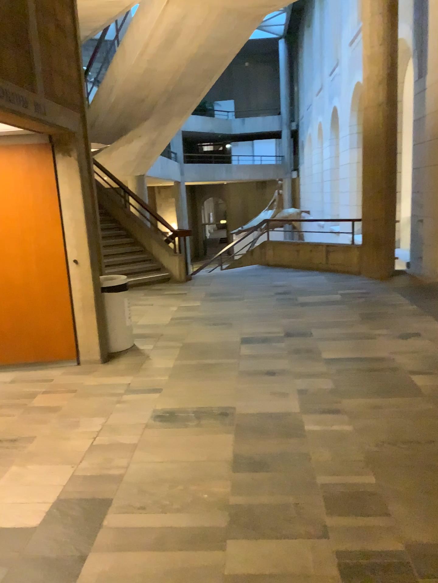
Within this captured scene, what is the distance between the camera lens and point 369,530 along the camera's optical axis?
2127mm

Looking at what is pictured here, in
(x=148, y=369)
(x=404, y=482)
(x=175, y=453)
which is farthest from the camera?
(x=148, y=369)

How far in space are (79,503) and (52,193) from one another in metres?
2.77

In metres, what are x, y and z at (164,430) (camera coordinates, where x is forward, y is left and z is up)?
(3.15, 0.35, -0.95)

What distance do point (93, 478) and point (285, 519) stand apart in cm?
108

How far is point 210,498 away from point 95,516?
559 millimetres

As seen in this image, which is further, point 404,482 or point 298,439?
point 298,439

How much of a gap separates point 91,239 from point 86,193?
0.42 meters

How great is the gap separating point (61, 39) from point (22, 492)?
13.0 ft

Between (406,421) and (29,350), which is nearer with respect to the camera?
(406,421)

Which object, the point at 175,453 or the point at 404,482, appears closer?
the point at 404,482

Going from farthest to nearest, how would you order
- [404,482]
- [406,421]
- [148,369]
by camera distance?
1. [148,369]
2. [406,421]
3. [404,482]

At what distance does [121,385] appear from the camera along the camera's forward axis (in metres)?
3.98

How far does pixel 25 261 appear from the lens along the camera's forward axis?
436 cm

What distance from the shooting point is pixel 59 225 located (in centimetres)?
434

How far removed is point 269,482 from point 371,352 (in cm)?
221

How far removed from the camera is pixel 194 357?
452 centimetres

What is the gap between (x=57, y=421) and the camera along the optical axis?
133 inches

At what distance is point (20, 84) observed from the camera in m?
3.67

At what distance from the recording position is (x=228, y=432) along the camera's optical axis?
307 centimetres

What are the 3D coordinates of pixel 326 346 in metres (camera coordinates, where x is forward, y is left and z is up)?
(4.63, -1.03, -0.58)

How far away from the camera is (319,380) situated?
3.83 metres

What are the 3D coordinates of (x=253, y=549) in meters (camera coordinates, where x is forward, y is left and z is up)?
(2.07, -0.15, -1.13)
